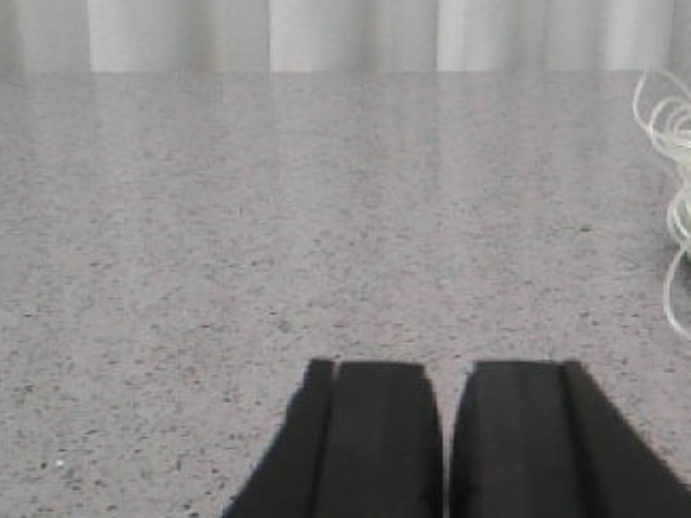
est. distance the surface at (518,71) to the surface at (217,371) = 48.7cm
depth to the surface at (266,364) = 36.2cm
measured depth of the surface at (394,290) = 41.4cm
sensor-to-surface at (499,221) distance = 47.9cm
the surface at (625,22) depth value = 77.2cm
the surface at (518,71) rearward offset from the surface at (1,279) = 33.9cm
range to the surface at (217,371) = 35.9cm
